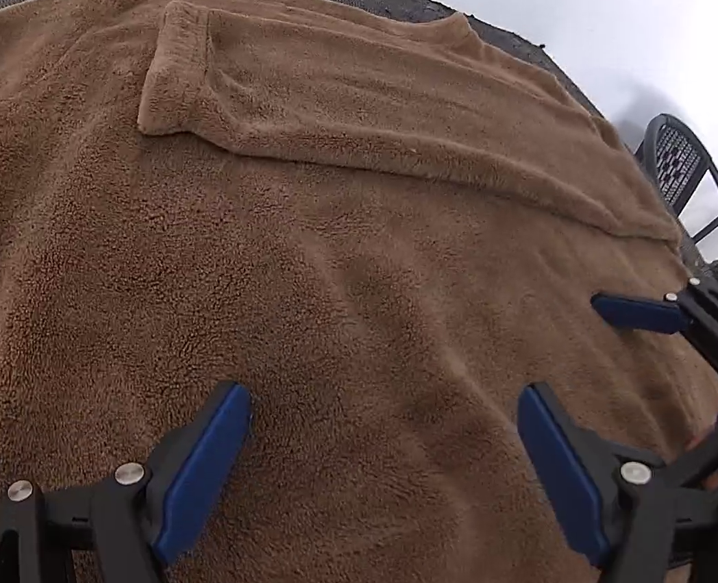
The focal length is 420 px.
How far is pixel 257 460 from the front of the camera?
0.360 feet

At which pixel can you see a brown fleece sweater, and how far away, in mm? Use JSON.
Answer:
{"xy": [281, 302], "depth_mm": 139}

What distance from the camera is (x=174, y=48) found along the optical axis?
0.562 ft

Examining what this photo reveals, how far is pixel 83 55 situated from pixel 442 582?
27.9 centimetres

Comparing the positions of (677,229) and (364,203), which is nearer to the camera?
(364,203)

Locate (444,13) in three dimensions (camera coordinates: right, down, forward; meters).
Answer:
(0.119, -0.399, 0.505)

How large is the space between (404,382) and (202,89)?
0.145m

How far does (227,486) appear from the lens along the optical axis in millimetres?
103

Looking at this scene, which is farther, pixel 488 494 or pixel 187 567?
pixel 488 494

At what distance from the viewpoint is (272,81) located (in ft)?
0.651

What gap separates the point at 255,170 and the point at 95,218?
6.9cm

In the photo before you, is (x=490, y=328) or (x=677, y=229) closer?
(x=490, y=328)

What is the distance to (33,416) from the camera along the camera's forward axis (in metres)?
0.088

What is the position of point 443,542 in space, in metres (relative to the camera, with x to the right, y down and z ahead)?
(0.025, 0.077, 0.111)

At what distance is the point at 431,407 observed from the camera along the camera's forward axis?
13.7cm

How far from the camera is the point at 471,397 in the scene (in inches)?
5.64

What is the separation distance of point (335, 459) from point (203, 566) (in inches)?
1.97

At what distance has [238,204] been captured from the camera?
0.155 meters
